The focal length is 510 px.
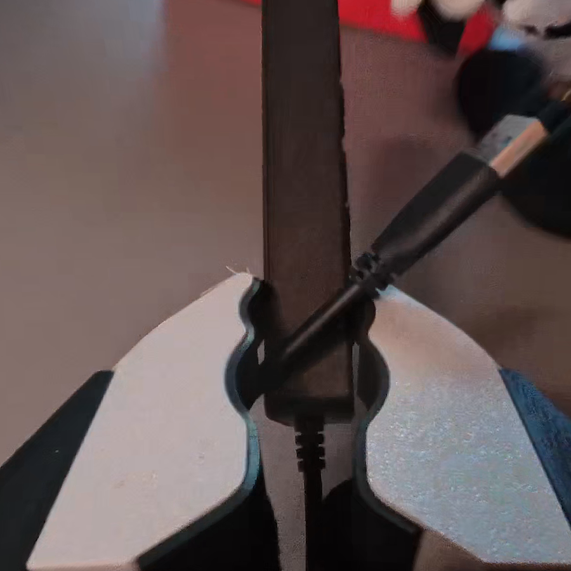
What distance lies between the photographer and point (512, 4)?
0.631 ft

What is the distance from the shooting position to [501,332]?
0.255 metres

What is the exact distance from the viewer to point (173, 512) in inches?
2.66

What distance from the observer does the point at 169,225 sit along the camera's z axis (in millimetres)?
283

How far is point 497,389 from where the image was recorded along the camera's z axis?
86 millimetres

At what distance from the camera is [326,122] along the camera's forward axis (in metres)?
0.144

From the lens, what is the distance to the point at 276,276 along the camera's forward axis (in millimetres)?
130

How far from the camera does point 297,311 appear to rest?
0.126 meters
